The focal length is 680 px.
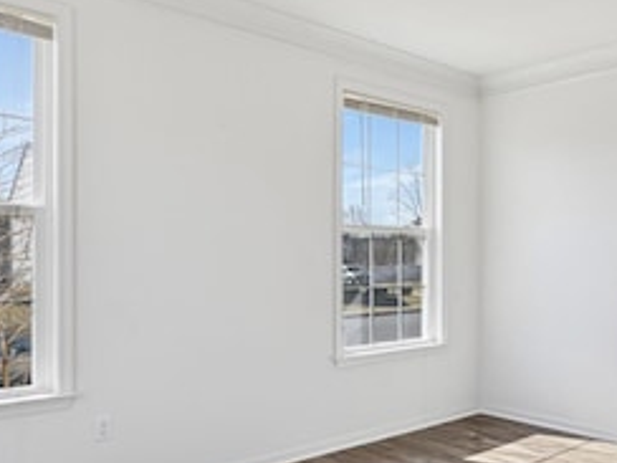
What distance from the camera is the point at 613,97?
4.34 meters

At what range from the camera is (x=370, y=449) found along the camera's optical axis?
4.46m

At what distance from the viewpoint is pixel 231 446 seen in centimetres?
409

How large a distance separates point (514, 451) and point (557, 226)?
1652 mm

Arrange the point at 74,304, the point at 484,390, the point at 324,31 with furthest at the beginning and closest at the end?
the point at 484,390 → the point at 324,31 → the point at 74,304

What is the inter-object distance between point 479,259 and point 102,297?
9.37 ft

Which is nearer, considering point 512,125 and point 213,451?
point 213,451

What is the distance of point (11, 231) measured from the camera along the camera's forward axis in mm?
3623

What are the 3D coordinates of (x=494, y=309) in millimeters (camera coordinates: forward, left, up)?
(5210, -1510, -632)

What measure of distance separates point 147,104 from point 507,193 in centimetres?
267

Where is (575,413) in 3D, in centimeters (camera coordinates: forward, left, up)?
(452, -193, -132)

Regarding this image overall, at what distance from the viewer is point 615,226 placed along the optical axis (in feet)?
14.0

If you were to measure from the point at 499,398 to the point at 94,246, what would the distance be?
3129mm

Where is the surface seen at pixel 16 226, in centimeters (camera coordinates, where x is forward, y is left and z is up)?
(363, 127, 1)

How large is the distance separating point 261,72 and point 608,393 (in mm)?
3082

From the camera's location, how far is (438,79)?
508cm

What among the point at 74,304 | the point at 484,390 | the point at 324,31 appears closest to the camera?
the point at 74,304

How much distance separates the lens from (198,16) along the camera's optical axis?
13.3 feet

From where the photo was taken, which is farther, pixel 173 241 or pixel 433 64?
pixel 433 64

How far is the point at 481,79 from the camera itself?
5.29 metres

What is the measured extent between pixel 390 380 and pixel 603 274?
168 cm

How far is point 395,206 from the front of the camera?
497cm

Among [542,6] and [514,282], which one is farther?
[514,282]
